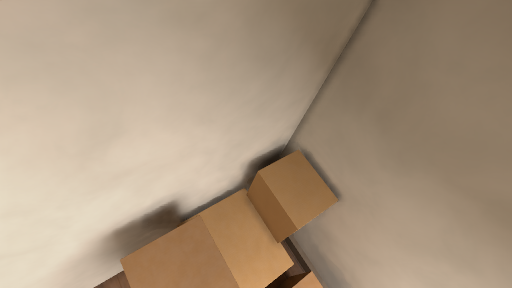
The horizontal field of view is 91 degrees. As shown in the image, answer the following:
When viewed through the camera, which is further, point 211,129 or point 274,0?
point 211,129

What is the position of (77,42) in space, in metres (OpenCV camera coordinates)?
(-0.305, -0.173, 0.430)

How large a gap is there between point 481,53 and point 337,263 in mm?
1453

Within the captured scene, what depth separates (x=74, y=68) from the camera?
462mm

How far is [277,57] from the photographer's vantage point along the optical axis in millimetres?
801

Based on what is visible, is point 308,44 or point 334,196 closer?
point 308,44

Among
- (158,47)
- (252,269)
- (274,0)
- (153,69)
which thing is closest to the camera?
(158,47)

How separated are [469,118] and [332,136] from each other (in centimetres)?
56.8

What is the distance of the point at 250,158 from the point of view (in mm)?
1445

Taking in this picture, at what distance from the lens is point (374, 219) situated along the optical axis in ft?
4.09

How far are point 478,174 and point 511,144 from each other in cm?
13.5

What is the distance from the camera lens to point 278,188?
132.8 cm

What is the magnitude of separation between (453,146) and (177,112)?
2.899ft

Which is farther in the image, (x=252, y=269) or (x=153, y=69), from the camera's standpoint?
(x=252, y=269)

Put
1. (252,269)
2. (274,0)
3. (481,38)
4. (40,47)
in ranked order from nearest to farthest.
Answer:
(40,47)
(274,0)
(481,38)
(252,269)

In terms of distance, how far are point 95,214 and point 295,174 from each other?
3.083 feet

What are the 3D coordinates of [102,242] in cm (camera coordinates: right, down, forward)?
(-72.4, 46.4, 118.8)

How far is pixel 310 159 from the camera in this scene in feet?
4.87

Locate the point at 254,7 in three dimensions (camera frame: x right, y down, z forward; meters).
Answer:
(-0.004, -0.319, 0.588)

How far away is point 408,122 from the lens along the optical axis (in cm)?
91.5

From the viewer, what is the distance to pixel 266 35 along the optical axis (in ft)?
2.26

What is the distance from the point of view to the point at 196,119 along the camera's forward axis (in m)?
0.82

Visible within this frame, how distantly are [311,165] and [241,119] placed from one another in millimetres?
673
